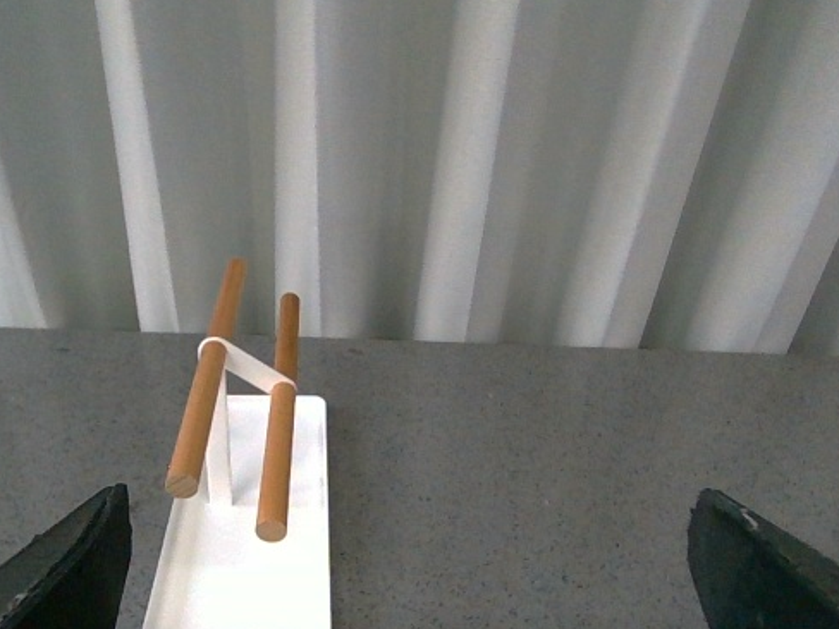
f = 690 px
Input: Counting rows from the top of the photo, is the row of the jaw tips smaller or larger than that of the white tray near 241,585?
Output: The row number is smaller for the jaw tips.
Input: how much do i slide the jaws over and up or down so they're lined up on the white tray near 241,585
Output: The offset is 0.071m to the left and 0.259m down.
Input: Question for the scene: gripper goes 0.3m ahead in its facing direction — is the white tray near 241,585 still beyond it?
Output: no
